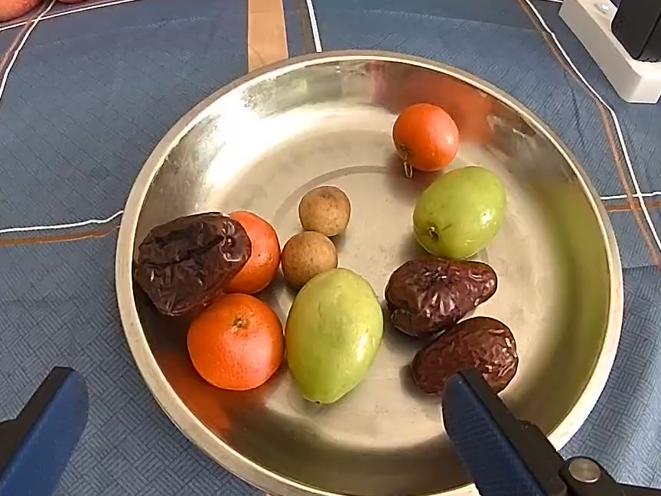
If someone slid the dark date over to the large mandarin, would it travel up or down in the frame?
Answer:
Down
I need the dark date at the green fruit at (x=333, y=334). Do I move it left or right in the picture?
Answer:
Right
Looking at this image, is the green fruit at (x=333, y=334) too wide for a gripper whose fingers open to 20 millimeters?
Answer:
Yes
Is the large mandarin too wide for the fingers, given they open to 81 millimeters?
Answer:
No
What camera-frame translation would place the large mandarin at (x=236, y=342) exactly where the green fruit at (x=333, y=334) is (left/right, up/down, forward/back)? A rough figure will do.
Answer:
37 millimeters to the right / 4 millimeters up / 5 millimeters back
